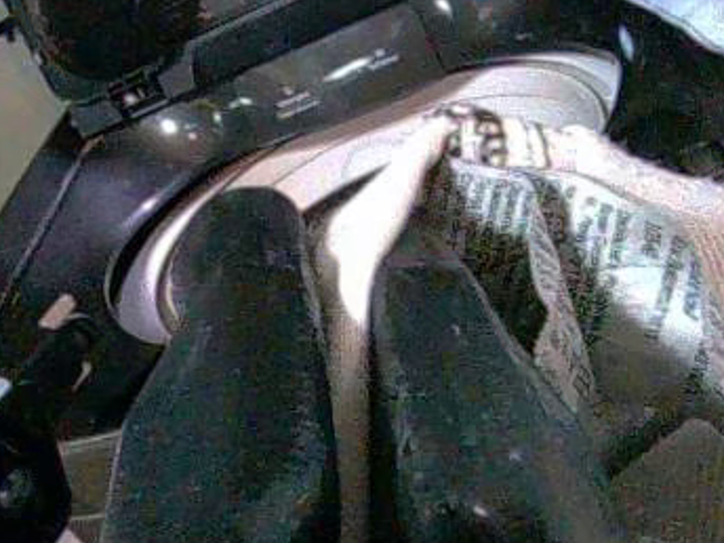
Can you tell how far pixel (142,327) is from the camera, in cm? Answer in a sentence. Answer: The camera sees pixel (142,327) at a depth of 65.3 centimeters.
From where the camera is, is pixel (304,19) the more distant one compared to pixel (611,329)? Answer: yes
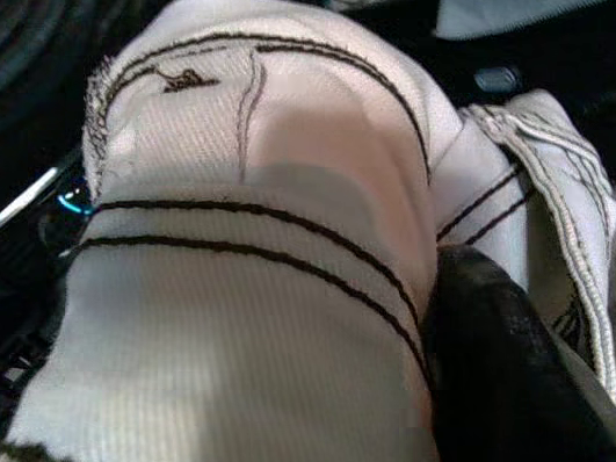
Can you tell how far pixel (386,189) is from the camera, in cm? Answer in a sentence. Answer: The camera sees pixel (386,189) at a depth of 7.1 centimeters.
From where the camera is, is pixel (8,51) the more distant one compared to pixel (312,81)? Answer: yes
